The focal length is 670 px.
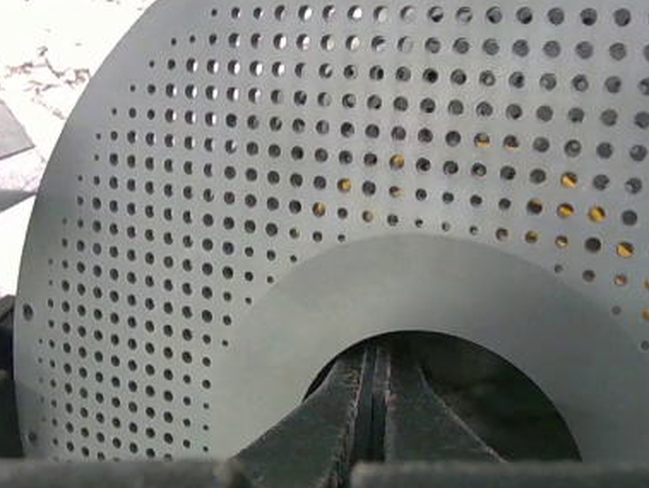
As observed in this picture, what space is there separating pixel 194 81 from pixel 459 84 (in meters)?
0.055

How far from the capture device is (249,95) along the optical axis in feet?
0.439

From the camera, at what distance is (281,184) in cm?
13.1

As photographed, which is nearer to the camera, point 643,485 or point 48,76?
point 643,485

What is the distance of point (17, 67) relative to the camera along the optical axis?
24.1cm

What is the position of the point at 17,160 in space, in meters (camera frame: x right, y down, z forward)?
(-0.066, -0.018, 0.154)

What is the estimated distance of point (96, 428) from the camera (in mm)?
157

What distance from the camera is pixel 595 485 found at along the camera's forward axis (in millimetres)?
32

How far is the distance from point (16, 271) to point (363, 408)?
19.3cm

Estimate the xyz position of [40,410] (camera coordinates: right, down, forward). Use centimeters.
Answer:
(-6.6, 3.9, 16.5)

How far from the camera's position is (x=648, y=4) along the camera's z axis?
0.327ft

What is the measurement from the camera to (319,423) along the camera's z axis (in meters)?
0.095

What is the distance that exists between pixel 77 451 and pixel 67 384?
15 mm

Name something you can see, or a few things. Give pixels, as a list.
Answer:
- spool [541, 101]

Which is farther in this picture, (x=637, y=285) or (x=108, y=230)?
(x=108, y=230)

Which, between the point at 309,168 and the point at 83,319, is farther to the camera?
the point at 83,319

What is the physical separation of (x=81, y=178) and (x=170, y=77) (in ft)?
0.106

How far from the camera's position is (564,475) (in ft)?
0.106
